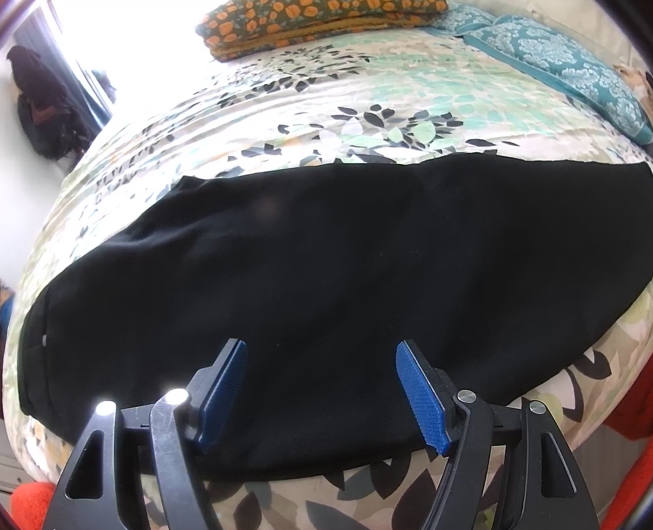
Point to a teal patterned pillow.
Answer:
(570, 64)

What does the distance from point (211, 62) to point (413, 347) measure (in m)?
1.260

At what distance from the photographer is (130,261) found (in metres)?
0.175

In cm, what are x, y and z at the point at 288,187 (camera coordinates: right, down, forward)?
(-3.0, -6.2, 20.2)

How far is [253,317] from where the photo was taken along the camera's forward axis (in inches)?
6.07

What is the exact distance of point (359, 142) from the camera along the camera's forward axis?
0.877ft

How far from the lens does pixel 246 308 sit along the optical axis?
157 millimetres

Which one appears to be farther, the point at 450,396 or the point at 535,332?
the point at 535,332

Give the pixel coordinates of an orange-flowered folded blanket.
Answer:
[318,22]

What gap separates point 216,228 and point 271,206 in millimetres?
47

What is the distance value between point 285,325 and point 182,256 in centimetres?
10.1

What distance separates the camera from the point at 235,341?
0.332 ft

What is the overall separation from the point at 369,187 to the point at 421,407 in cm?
15.8

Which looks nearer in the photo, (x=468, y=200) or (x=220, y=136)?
(x=468, y=200)

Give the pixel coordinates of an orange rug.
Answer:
(32, 505)

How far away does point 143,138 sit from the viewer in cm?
43.9

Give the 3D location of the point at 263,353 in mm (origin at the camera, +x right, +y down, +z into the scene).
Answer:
(-36, 51, 143)

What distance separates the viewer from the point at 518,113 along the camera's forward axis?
278 mm

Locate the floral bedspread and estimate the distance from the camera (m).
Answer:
(323, 111), 0.324 m

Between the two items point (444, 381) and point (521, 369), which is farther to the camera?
point (521, 369)

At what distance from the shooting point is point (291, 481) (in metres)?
0.109
